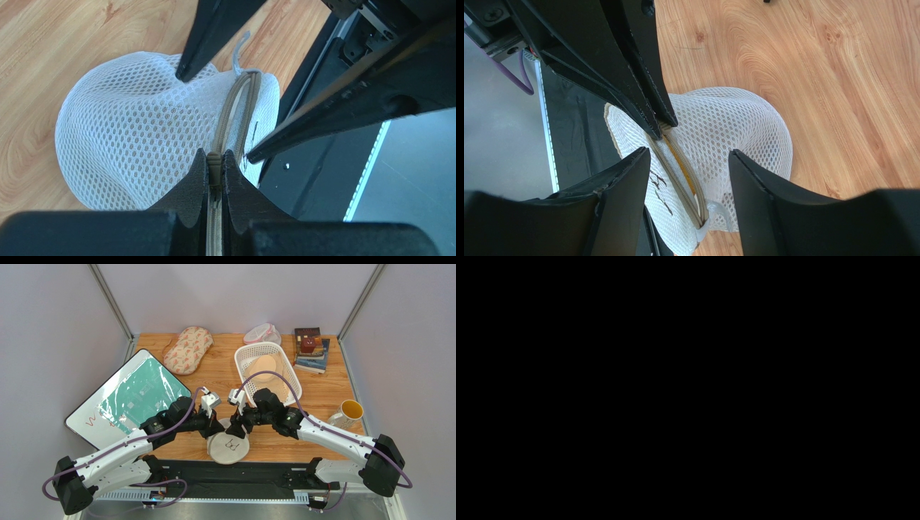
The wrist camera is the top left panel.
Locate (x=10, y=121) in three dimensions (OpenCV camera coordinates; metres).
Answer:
(-0.186, -0.006, 0.247)

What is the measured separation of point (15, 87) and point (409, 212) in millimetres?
479

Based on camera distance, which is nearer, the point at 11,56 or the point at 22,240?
the point at 22,240

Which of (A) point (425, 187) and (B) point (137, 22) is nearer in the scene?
(B) point (137, 22)

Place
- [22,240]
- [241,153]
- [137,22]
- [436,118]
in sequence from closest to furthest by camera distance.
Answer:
[22,240], [241,153], [137,22], [436,118]

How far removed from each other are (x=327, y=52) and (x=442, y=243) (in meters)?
0.308

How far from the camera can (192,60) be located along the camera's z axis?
5.54 inches

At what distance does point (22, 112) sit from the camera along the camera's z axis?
25.1 cm

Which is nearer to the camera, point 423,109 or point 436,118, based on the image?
point 423,109

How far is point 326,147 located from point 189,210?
31.6cm

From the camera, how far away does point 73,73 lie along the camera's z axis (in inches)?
10.65

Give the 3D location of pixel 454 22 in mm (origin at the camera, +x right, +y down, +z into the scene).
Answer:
(55, -26, 73)

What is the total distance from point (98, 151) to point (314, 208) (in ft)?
0.832

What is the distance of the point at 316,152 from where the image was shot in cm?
36.1

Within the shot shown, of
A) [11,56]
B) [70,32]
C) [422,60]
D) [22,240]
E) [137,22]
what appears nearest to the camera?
[22,240]

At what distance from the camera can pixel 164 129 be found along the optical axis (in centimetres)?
17.5

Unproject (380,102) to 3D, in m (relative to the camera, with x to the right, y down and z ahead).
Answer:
(0.049, -0.008, 0.097)

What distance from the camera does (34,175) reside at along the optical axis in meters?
0.249

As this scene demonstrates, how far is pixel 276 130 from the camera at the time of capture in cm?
13.7

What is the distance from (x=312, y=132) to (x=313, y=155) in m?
0.250

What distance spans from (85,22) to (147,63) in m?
0.111

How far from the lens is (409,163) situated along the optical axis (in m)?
0.418

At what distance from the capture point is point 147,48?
0.300 metres
